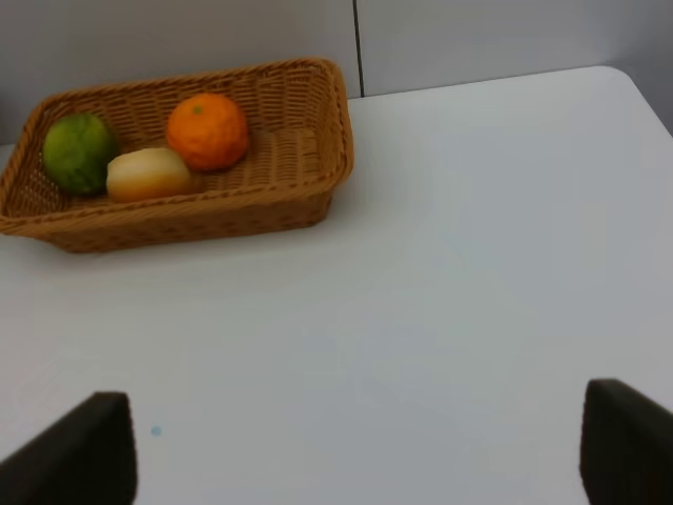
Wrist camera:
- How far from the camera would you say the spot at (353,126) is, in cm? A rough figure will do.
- 65 cm.
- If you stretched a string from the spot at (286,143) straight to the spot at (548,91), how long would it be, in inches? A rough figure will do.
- 11 in.
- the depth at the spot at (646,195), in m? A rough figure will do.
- 0.53 m.
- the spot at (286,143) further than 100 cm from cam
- No.
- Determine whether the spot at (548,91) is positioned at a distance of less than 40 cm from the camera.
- No.
